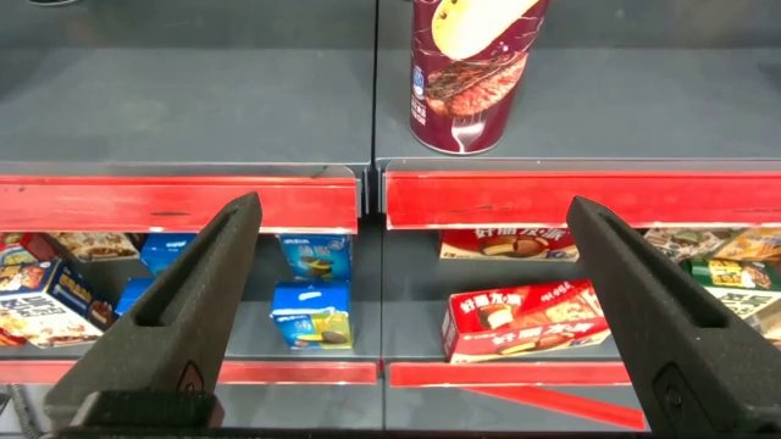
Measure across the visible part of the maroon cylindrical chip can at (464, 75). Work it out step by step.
True size ≈ 6.6 cm
Opposite edges: (411, 75), (519, 77)
Size in pixels = √((519 − 411)² + (77 − 75)²) = 108 px
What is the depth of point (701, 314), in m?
0.080
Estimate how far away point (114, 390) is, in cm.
6.2
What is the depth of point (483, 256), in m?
0.720
